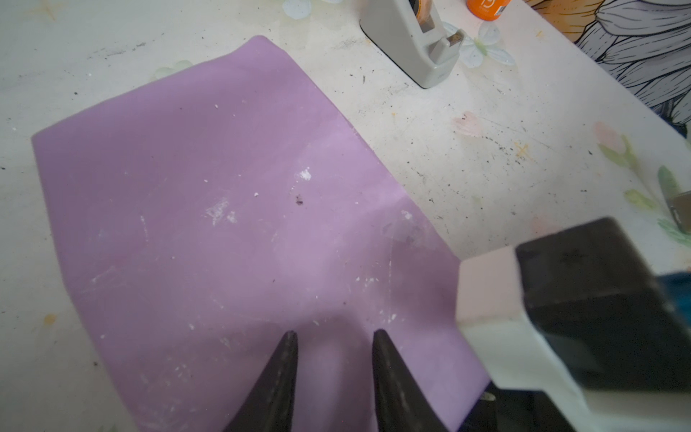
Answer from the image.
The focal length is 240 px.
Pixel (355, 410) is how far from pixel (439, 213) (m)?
0.170 metres
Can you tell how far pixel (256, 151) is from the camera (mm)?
123 millimetres
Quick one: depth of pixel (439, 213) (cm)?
22.1 centimetres
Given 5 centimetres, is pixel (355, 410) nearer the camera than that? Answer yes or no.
No
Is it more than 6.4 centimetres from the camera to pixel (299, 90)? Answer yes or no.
Yes
